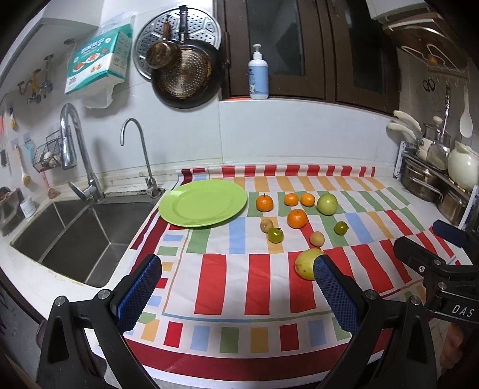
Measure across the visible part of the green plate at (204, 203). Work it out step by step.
Actual size ≈ 22.1 cm
Edge pixels: (158, 210), (247, 196)
Apparent size = √((247 - 158)² + (210 - 196)²) = 90 px
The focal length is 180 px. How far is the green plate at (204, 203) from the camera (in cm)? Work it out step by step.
Depth = focal length · actual size / apparent size = 180 · 22.1 / 90 = 44.2 cm
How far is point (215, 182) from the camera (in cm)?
53.2
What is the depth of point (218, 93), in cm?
49.0
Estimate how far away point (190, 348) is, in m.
0.170
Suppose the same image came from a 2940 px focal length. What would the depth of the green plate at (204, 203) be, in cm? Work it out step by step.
Depth = focal length · actual size / apparent size = 2940 · 22.1 / 90 = 721.9 cm
